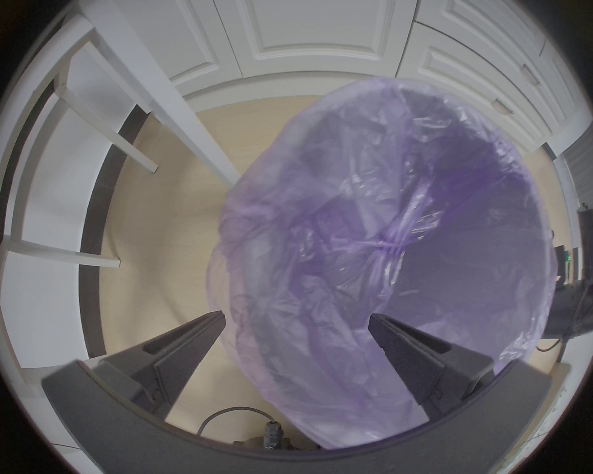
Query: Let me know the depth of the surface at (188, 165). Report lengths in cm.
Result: 37 centimeters
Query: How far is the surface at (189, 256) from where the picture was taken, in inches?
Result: 13 inches
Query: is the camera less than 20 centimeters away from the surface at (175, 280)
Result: no
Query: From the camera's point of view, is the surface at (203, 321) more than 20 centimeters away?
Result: no
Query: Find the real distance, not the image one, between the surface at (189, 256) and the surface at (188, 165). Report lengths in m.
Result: 0.26 meters
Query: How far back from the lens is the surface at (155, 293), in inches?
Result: 12 inches
